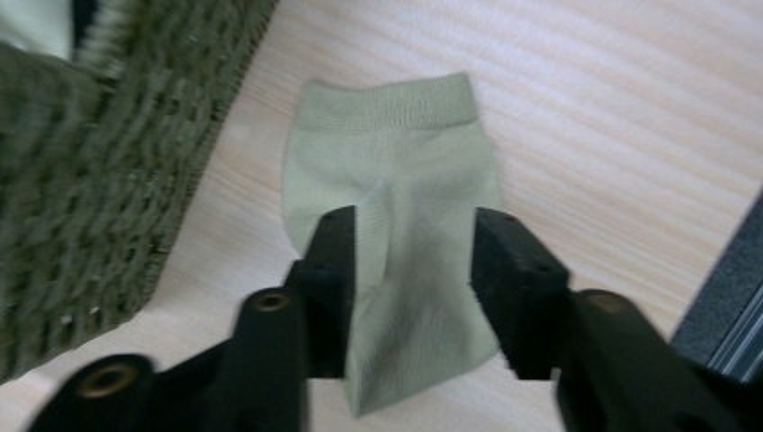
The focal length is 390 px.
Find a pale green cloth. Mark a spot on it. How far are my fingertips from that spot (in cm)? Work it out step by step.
Where the fingertips would meet: at (411, 238), depth ~ 11.2 cm
Pale green cloth: at (387, 153), depth ~ 14.8 cm
Forward = object depth - fingertip depth = 14.8 - 11.2 = 3.6 cm
Right of the fingertips ~ -0.6 cm
Down from the fingertips ~ -3.0 cm
Distance = sqrt(forward**2 + right**2 + down**2) = sqrt(3.6**2 + (-0.6)**2 + (-3.0)**2) = 4.7 cm
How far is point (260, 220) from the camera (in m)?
0.154
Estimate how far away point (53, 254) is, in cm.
9.9
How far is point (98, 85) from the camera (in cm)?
8.8
